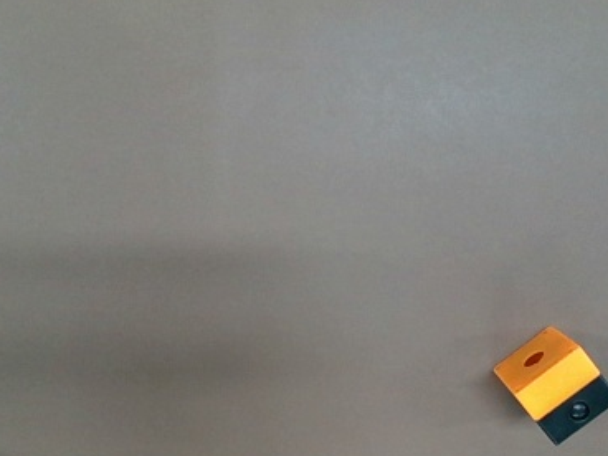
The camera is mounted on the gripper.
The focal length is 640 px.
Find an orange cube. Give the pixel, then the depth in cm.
<552, 379>, 56cm
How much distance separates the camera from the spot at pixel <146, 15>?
60cm.
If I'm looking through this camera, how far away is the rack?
No rack in this image.
